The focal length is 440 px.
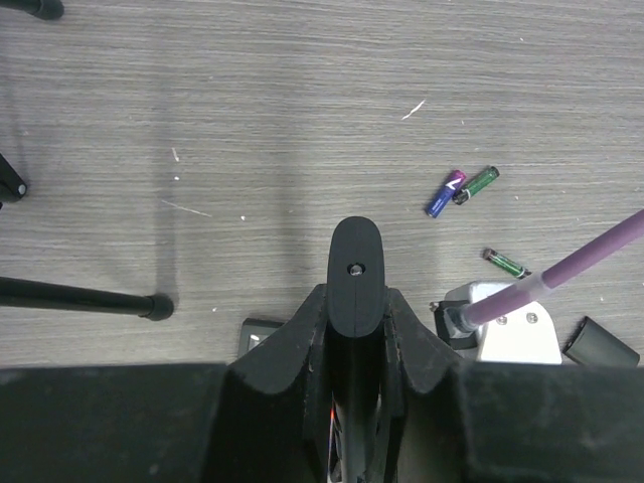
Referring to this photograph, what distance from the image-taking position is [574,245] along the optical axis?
0.360 meters

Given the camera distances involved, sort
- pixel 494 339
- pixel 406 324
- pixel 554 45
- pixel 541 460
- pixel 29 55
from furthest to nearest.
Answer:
1. pixel 554 45
2. pixel 29 55
3. pixel 494 339
4. pixel 406 324
5. pixel 541 460

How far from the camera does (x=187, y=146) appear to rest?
13.14 inches

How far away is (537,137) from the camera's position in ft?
1.161

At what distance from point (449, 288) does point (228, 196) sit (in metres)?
0.191

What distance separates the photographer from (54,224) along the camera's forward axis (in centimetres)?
32.9

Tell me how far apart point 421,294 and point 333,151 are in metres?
0.135

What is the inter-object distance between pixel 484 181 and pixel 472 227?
0.128 feet

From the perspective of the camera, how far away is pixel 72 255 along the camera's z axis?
33.0cm

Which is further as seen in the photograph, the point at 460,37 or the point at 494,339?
the point at 460,37

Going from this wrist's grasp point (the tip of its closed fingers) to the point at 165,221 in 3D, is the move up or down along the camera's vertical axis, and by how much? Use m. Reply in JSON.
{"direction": "up", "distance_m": 0.033}

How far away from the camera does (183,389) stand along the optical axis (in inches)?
1.35

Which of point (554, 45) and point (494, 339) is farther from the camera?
point (554, 45)

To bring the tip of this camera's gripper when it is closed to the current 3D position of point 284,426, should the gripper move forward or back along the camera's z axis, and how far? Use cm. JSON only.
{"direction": "back", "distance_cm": 9.8}

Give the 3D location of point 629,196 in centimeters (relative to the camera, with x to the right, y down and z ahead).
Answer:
(27.5, -4.0, 36.2)

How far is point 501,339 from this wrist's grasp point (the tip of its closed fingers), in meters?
0.088

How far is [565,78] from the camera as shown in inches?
13.93

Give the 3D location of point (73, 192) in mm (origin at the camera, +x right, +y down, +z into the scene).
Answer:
(-177, -35, 329)

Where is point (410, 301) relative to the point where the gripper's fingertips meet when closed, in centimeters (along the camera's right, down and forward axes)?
(6.2, 3.0, 20.2)

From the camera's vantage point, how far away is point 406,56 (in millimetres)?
343

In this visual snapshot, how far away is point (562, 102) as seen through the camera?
355mm

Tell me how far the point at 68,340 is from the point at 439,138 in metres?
0.320

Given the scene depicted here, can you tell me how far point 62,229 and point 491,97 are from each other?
346 millimetres

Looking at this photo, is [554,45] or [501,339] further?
[554,45]

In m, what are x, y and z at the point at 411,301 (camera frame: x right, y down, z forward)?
(0.073, 0.049, 0.351)

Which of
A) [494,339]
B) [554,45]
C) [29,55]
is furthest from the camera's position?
[554,45]

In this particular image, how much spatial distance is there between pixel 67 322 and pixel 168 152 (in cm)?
14.4
